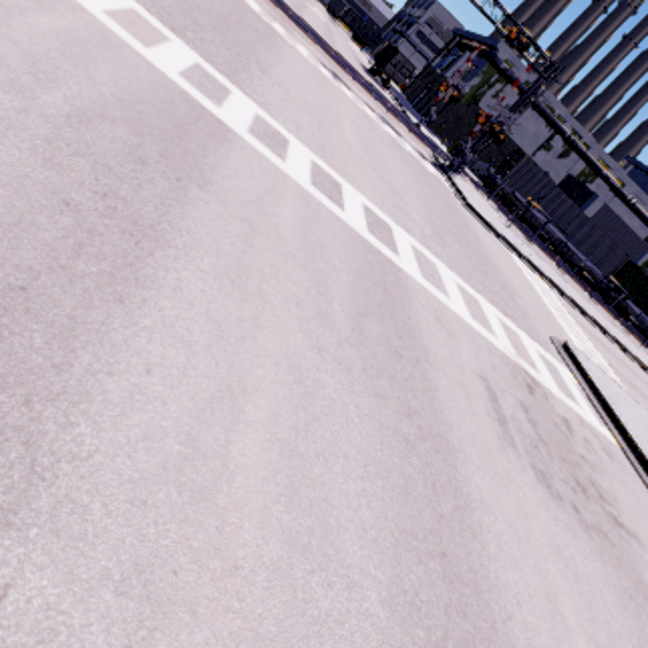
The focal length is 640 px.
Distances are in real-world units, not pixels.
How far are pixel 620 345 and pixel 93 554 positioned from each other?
3337 centimetres

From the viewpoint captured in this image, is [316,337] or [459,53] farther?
[459,53]

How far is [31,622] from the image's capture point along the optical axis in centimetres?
315

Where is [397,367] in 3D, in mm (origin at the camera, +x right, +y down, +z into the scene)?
(933, 475, 8006)

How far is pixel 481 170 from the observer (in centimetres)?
5758

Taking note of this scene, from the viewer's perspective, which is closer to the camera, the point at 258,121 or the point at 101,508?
the point at 101,508

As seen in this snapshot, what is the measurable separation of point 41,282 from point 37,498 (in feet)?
5.30

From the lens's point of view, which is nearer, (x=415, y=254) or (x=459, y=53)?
(x=415, y=254)

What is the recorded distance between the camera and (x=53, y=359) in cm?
424

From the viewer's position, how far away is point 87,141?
6.56 m

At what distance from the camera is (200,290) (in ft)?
19.7

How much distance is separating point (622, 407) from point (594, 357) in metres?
6.19

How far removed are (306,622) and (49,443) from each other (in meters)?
1.73

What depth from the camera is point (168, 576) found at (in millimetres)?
3732

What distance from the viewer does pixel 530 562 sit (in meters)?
6.70

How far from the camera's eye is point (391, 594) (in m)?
4.84

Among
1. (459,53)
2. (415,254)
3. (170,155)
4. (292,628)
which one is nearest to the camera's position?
(292,628)

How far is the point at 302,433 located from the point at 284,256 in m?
3.05

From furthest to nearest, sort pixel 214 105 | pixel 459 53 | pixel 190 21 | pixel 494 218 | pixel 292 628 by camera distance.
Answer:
pixel 459 53, pixel 494 218, pixel 190 21, pixel 214 105, pixel 292 628

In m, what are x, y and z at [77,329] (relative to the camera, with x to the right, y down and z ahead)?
(-1.51, -0.03, 4.57)

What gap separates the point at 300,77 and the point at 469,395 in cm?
1550

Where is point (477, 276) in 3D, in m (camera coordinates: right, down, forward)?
(4.19, -1.30, 17.09)

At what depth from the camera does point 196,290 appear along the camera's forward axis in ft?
19.5
